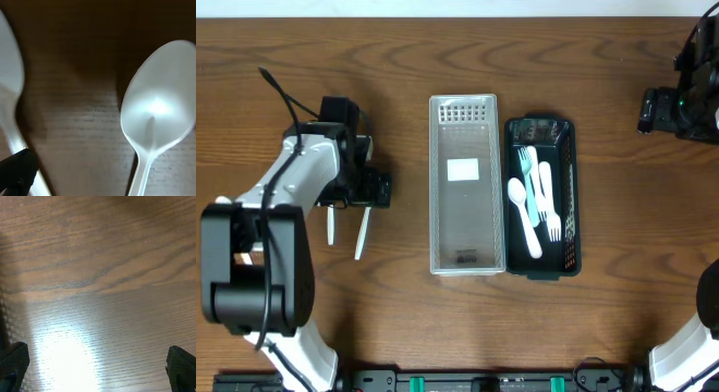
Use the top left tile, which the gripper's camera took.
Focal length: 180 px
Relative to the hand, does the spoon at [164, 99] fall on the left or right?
Right.
